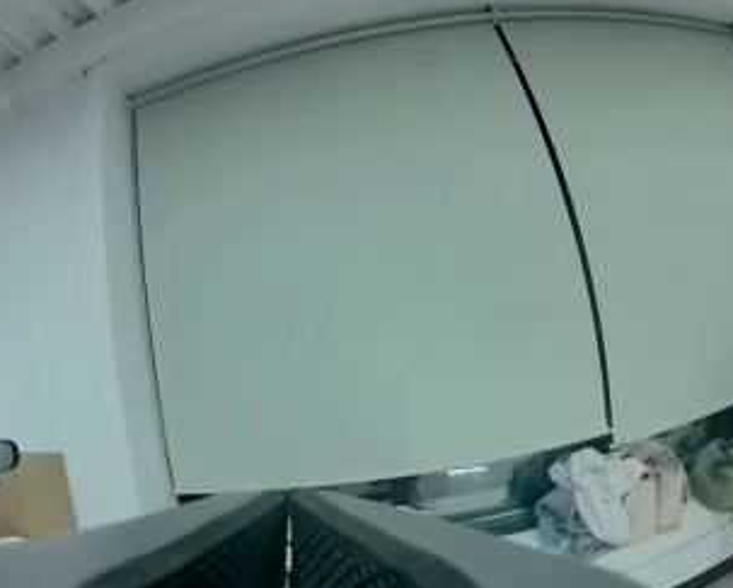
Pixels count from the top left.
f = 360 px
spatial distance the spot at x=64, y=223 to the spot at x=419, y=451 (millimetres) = 1701
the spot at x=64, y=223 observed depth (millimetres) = 1194
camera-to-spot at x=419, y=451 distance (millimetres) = 1291
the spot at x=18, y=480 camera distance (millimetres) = 1040
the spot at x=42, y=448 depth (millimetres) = 1078
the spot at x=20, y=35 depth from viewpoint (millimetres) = 1088
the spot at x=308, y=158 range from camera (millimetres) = 1430
